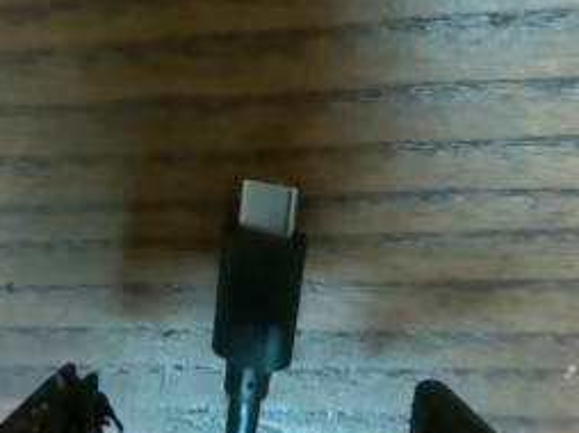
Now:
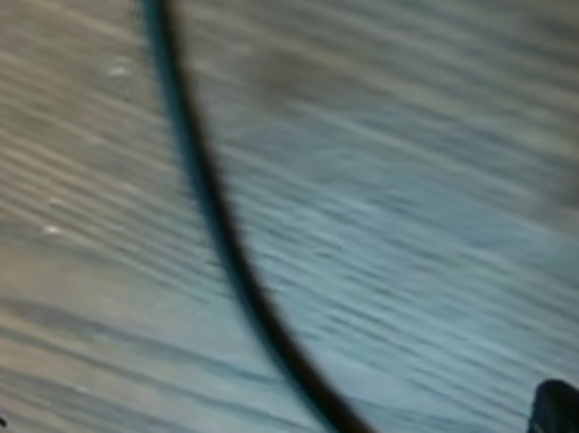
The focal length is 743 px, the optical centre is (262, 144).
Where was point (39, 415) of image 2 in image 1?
out of view
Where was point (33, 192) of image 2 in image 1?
out of view
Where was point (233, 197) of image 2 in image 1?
out of view
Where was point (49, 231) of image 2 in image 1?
out of view
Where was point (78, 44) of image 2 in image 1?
out of view
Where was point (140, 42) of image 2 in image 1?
out of view
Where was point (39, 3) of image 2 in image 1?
out of view
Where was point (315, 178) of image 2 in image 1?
out of view
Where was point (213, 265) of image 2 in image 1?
out of view
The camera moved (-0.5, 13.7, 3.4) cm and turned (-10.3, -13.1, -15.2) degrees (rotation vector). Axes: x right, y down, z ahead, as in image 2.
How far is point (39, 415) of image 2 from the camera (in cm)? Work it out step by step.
Same point in image 1: out of view, so can't triangulate
Estimated depth ≈ 18.2 cm
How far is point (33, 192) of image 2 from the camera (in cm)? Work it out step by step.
Same point in image 1: out of view, so can't triangulate
Estimated depth ≈ 15.9 cm
